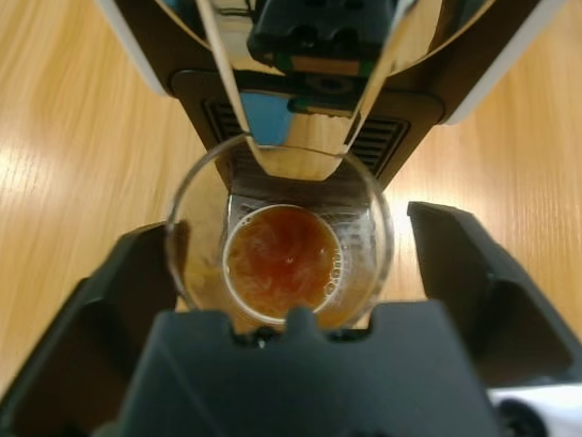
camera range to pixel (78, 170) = 224 mm
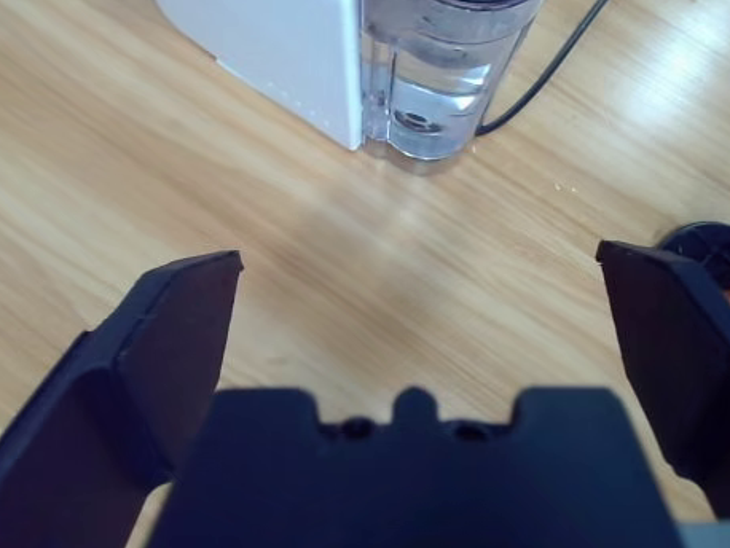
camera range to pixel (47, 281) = 330 mm
